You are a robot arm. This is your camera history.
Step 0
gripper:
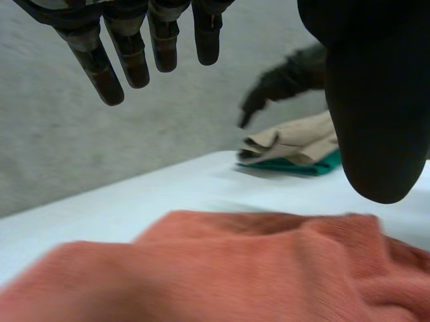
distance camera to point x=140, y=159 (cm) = 73.8
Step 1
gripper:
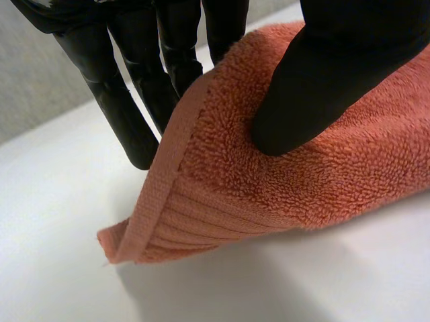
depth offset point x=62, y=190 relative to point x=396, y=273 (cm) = 13.0
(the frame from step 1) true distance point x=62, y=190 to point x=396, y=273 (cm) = 26.8
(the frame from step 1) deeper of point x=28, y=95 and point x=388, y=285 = point x=28, y=95
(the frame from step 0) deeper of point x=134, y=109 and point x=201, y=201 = point x=134, y=109
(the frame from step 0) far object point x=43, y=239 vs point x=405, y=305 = point x=43, y=239
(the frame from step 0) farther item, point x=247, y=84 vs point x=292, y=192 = point x=247, y=84
